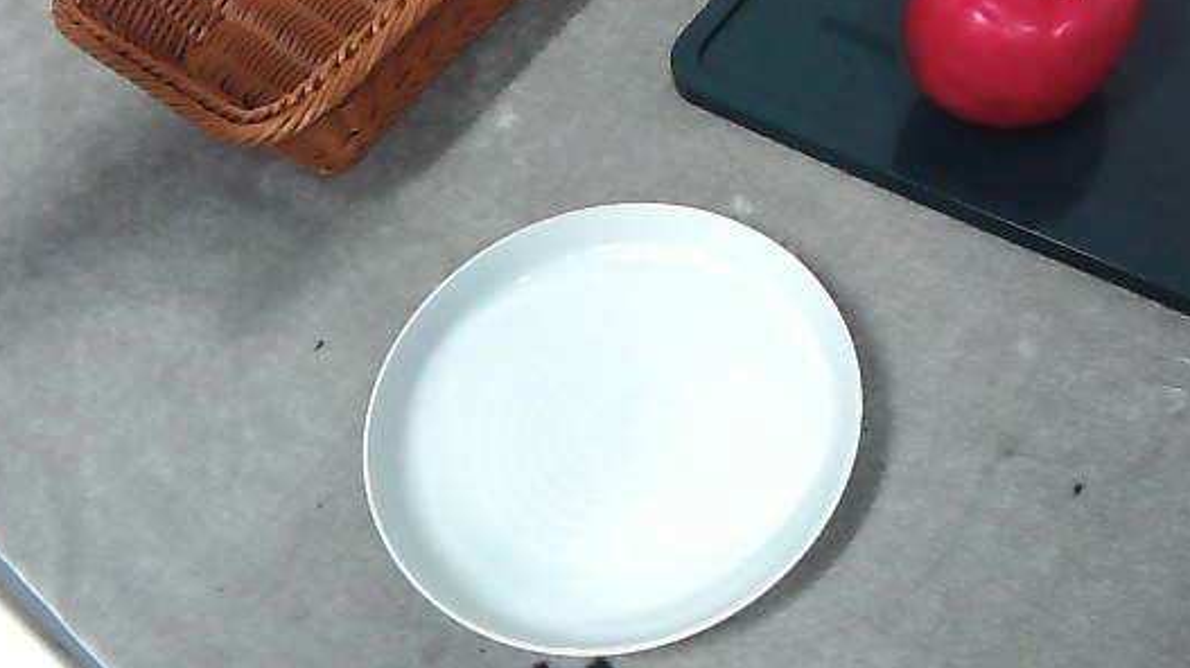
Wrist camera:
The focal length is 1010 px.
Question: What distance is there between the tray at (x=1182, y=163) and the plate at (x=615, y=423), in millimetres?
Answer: approximately 227 millimetres

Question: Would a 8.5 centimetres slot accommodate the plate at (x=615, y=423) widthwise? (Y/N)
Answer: N

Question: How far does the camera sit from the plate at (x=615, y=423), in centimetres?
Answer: approximately 38.5 centimetres

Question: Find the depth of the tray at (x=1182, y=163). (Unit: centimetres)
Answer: approximately 37.2 centimetres

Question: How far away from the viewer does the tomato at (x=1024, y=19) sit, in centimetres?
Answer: approximately 34.6 centimetres

